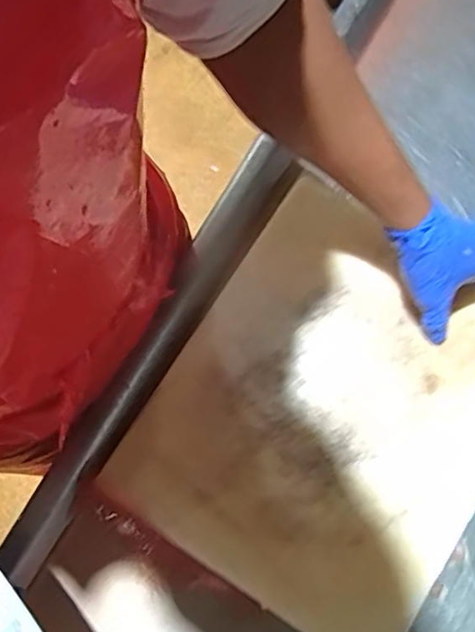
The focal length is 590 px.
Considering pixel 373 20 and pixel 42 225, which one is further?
pixel 373 20

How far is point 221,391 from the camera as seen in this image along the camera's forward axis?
0.565m

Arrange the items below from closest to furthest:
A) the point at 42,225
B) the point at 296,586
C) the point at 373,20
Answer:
the point at 42,225 < the point at 296,586 < the point at 373,20

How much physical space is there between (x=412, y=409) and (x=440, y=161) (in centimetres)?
28.4

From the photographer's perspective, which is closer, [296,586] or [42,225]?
[42,225]

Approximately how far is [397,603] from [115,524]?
26.0 cm

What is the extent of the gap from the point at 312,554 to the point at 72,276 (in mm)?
362

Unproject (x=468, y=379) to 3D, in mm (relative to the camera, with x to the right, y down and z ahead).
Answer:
(218, 62, 572)

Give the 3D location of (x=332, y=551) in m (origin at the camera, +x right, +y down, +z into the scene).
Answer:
(0.085, 0.213, 0.521)

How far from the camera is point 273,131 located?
1.572 ft

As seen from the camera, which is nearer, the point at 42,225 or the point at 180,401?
the point at 42,225

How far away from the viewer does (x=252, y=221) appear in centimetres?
67.3

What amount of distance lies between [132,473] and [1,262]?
14.11 inches

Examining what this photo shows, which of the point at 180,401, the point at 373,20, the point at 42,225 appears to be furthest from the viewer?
the point at 373,20

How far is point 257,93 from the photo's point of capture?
0.458m

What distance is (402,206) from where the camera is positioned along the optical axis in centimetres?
48.7

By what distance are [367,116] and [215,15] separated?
145mm

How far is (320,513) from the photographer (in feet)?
1.752

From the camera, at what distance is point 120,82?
0.229 metres

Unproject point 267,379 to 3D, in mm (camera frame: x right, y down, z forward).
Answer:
(29, 63, 570)

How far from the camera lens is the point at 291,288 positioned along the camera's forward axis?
596mm

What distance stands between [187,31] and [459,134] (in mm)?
408

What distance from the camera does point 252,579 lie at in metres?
0.516
